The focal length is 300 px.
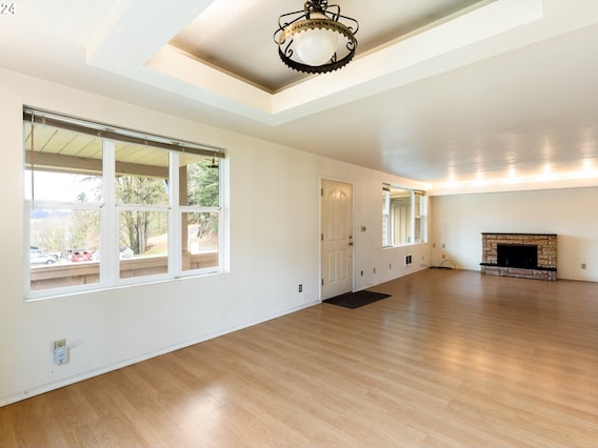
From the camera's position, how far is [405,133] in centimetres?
364

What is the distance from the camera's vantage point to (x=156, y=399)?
2.30 meters

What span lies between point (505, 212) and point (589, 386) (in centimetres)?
617

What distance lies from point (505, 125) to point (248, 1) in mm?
3027

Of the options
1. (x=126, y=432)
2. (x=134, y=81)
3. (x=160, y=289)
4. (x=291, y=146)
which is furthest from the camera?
(x=291, y=146)

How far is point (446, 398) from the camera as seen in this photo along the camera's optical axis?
2.26 m

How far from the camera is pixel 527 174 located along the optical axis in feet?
21.4

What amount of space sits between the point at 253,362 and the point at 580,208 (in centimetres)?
794

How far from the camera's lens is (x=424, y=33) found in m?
1.89

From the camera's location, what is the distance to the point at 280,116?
2947mm

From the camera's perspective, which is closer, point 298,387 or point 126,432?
point 126,432

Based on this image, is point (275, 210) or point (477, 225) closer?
point (275, 210)

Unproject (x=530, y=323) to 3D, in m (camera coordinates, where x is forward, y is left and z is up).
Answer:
(3.86, -3.04, -1.31)

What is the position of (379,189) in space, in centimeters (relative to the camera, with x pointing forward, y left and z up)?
(643, -175, 74)

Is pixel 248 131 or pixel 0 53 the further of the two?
pixel 248 131

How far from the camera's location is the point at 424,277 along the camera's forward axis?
7.20 m

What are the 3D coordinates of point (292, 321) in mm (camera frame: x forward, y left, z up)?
(4046, 89, -1315)

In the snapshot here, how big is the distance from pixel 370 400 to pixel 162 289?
220 centimetres

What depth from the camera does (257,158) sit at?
12.9 feet

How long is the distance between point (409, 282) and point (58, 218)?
6.16m

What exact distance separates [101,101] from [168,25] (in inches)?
58.4

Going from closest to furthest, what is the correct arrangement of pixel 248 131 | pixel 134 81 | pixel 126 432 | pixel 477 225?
pixel 126 432, pixel 134 81, pixel 248 131, pixel 477 225

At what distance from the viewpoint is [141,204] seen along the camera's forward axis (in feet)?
10.0
